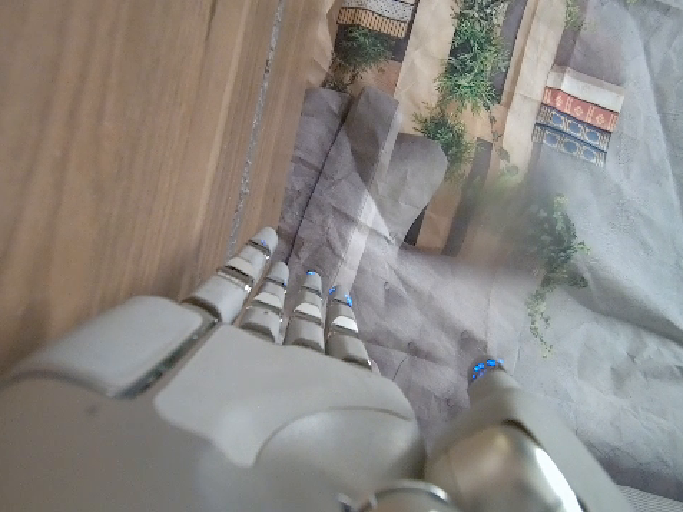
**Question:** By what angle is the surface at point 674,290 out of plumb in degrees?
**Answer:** 3

